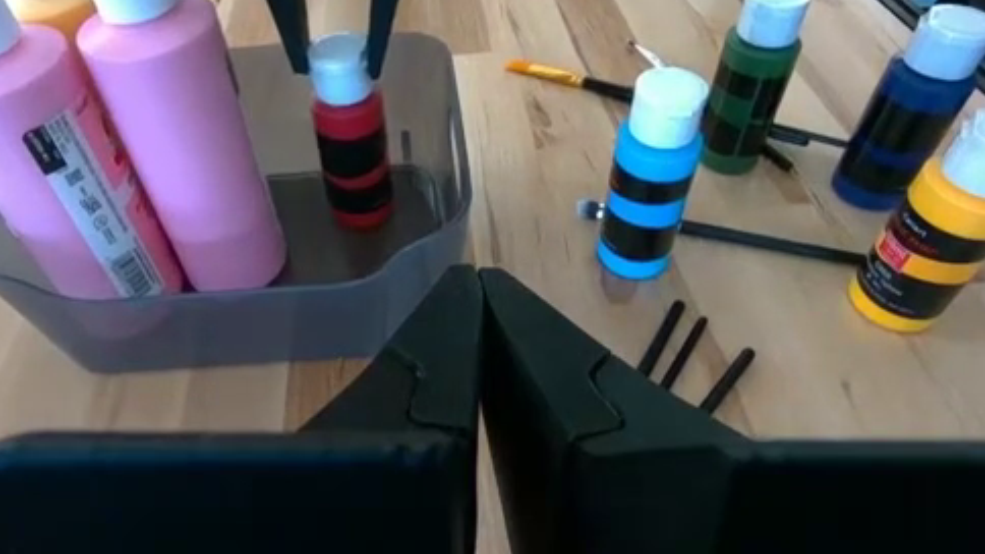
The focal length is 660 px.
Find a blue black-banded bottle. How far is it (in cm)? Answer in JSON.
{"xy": [929, 80], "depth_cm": 27.9}
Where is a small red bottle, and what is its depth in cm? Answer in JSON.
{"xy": [349, 131], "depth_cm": 29.4}
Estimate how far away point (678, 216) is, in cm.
28.2
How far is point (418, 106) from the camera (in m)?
0.345
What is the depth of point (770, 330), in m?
0.283
